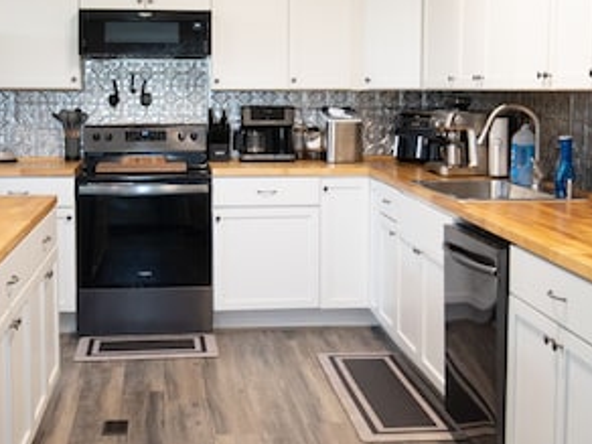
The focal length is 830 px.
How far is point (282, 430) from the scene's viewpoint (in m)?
3.34

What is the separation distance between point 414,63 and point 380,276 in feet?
3.88

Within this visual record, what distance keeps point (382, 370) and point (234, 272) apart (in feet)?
3.27

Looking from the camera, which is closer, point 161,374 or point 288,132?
point 161,374

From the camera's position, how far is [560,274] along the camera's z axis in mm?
2372

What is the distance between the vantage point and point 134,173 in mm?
4406

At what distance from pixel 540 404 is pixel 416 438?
2.84 ft

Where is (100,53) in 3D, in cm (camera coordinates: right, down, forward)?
(-108, -93, 451)

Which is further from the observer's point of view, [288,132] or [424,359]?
[288,132]

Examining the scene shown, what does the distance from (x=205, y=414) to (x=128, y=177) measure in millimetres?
1461

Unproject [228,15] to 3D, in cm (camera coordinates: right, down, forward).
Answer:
(-39, -119, 470)

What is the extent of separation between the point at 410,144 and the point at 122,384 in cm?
216

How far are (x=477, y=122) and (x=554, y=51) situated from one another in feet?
4.34

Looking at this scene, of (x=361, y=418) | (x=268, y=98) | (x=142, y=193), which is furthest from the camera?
(x=268, y=98)

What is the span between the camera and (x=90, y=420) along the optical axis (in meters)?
3.38

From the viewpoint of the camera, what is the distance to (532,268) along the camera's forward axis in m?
2.55

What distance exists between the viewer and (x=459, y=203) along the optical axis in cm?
317

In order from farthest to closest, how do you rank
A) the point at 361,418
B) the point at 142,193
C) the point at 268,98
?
the point at 268,98 → the point at 142,193 → the point at 361,418

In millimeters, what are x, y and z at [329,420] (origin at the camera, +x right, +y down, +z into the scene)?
(130, 800, 3461)

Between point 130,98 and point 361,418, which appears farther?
point 130,98

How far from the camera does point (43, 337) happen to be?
10.4 ft

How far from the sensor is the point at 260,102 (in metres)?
5.14

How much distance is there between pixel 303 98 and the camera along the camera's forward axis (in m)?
5.19
